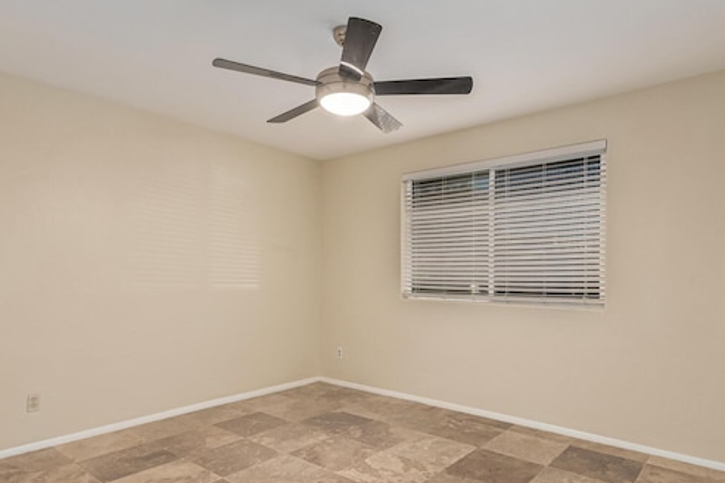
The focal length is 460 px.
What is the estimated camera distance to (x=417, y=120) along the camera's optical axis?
13.3 ft

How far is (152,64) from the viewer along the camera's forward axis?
10.2 ft

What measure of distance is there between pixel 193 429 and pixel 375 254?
239 cm

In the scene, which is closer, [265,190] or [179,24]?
[179,24]

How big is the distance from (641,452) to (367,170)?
3532 mm

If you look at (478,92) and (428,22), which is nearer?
(428,22)

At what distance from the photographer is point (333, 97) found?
262 cm

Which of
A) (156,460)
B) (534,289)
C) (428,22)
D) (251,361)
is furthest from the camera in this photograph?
(251,361)

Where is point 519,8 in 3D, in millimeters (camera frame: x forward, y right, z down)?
(2417, 802, -1186)

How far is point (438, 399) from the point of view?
4.33 metres

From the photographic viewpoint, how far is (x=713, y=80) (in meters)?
3.05

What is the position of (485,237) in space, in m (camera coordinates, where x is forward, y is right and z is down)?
(4.08, 1.09, -0.03)

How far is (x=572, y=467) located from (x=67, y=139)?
424 cm

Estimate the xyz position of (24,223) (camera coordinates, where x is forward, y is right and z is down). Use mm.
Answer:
(3295, -2348, -121)

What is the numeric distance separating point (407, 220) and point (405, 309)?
904 mm

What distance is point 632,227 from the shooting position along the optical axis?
10.9ft

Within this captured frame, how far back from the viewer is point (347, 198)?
527cm

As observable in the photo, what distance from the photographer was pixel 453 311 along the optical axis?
14.1 ft

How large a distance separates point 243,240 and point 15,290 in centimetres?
193

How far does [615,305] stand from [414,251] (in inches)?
72.9

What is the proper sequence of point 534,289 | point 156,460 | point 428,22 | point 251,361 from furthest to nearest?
1. point 251,361
2. point 534,289
3. point 156,460
4. point 428,22

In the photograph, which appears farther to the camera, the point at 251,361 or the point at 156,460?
the point at 251,361

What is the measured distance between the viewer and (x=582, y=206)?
3552 millimetres
